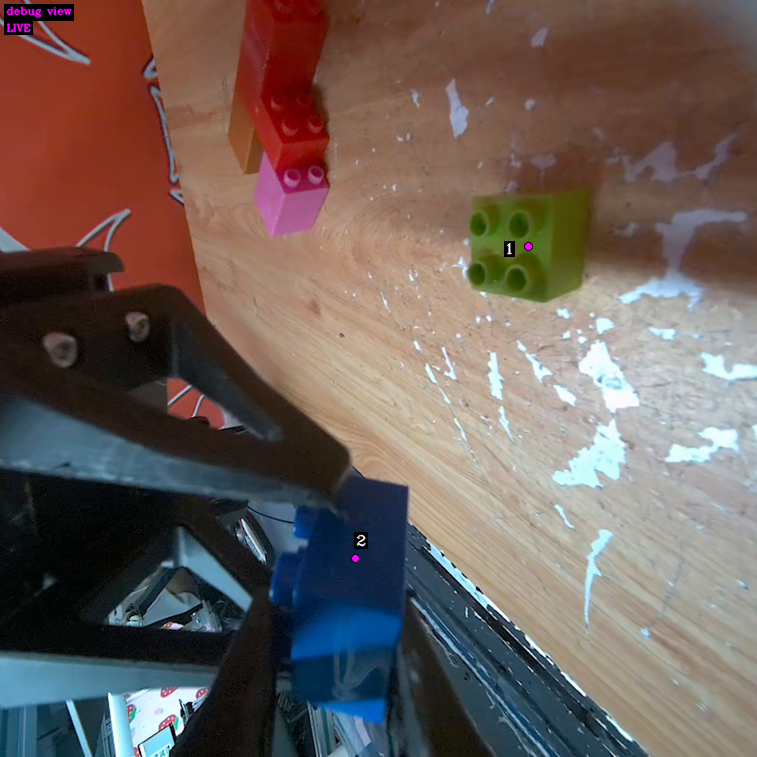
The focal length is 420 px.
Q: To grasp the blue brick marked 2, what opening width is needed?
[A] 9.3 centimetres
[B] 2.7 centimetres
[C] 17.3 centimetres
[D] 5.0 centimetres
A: [B] 2.7 centimetres
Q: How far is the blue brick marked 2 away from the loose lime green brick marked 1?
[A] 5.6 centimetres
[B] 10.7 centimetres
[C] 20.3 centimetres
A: [B] 10.7 centimetres
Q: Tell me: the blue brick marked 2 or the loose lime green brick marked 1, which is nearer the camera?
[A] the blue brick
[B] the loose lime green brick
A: [A] the blue brick
